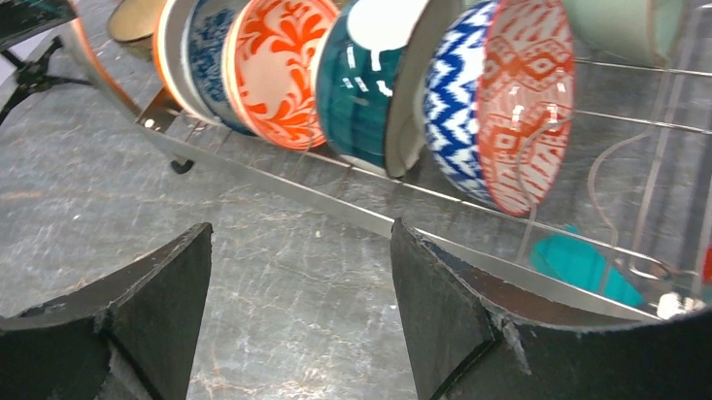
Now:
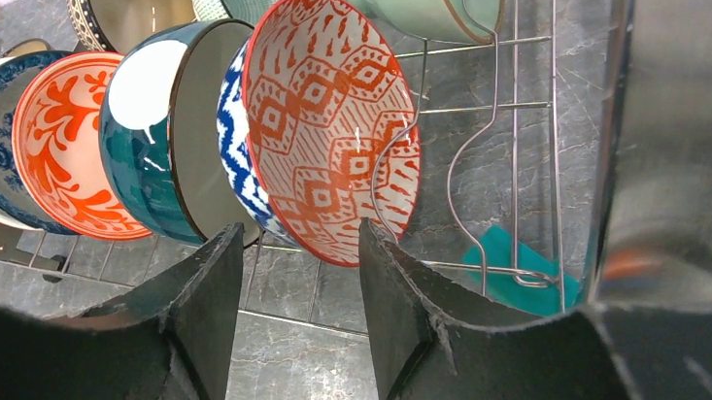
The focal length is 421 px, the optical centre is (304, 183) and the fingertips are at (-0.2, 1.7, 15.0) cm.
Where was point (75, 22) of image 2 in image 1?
out of view
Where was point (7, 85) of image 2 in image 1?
out of view
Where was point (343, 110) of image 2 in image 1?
[505, 91]
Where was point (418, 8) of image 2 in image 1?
[616, 19]
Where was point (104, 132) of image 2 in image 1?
[332, 48]
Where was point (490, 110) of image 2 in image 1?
[644, 125]
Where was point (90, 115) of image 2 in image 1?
[271, 37]
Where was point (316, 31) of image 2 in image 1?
[519, 15]
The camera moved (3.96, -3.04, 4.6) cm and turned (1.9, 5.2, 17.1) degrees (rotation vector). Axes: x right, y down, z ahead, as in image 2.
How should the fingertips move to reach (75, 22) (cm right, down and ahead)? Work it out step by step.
In image 1: out of view, so can't triangulate
Depth by eye ≈ 27.7 cm
Right of the camera ≈ -15.3 cm
Down from the camera ≈ -10.7 cm
From the fingertips = (right, down, depth) - fingertips = (-15.3, -10.7, 27.7) - (-0.2, 1.7, 15.0) = (-15.1, -12.4, 12.7) cm
Between the fingers? no
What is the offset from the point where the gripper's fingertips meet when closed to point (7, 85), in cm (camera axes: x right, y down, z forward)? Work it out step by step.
In image 1: out of view, so can't triangulate
Depth by eye ≈ 24.0 cm
Right of the camera ≈ -17.2 cm
Down from the camera ≈ -5.7 cm
From the fingertips = (right, down, depth) - fingertips = (-17.2, -5.7, 24.0) - (-0.2, 1.7, 15.0) = (-17.0, -7.4, 9.0) cm
Between the fingers? no
